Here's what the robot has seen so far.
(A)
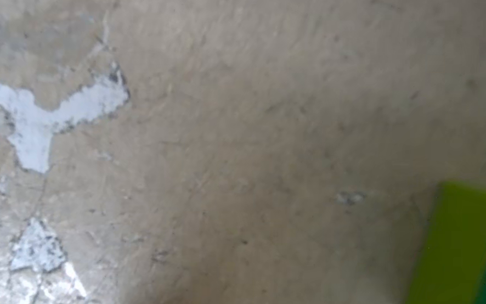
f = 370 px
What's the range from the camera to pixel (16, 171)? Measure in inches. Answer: Approx. 3.3 inches.
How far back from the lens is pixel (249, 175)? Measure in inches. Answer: Approx. 3.6 inches.
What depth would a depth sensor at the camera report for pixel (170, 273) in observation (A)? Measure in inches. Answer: Approx. 3.6 inches.
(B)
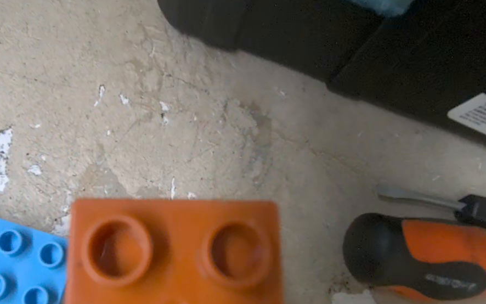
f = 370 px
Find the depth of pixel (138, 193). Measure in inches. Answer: Approx. 6.5 inches.
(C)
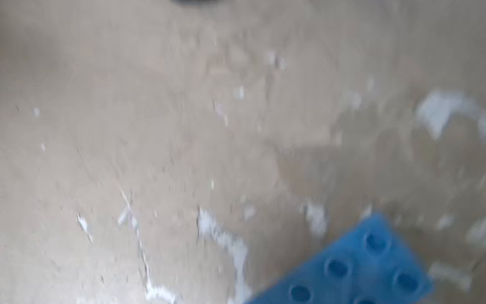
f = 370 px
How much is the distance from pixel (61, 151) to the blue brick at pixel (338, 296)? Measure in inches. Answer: Approx. 6.0 inches.
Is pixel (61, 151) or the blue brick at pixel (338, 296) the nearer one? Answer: The blue brick at pixel (338, 296).
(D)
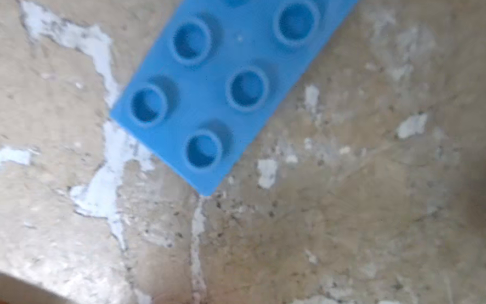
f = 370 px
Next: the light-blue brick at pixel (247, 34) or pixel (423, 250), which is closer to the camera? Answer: The light-blue brick at pixel (247, 34).
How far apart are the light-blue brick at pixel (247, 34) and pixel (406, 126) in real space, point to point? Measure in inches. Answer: Approx. 2.0 inches.
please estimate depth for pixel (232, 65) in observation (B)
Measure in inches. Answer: Approx. 8.2 inches.
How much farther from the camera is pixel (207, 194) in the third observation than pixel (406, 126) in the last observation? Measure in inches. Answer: 2.5 inches.
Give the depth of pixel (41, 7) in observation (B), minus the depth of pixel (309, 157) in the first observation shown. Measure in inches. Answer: 3.8 inches.
